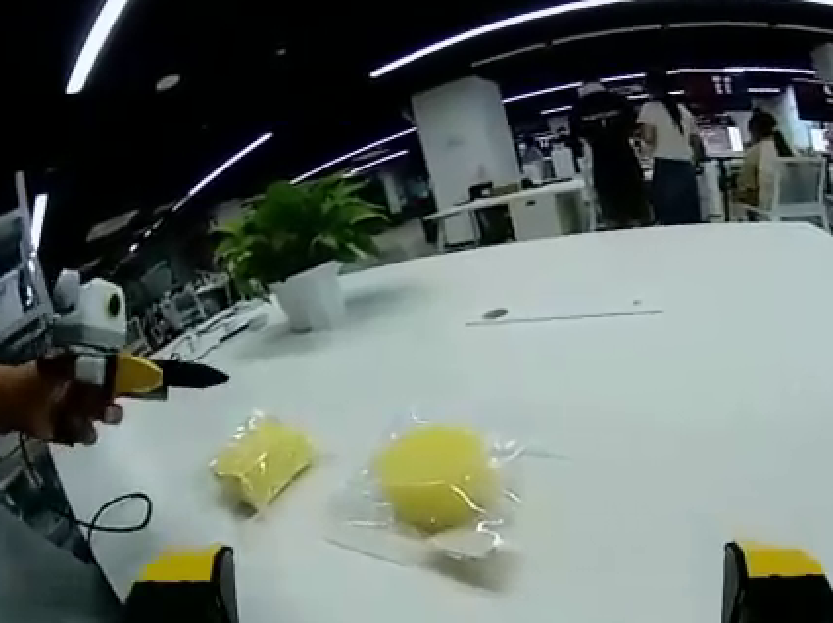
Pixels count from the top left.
Query: The potted plant is where the round yellow silicone block at (x=440, y=479) has to end up. Which way does it move, left or right?
Result: left
Query: The gripper's maximum opening is 4 cm. Is the round yellow silicone block at (x=440, y=479) narrow enough to go between the fingers? Reply YES or NO.
Result: NO
Query: Relative to the round yellow silicone block at (x=440, y=479), is the potted plant farther from or closer to the camera?
Result: farther
Query: Picture-wise, does getting the potted plant to the round yellow silicone block at (x=440, y=479) require moving it down or up?
Result: down
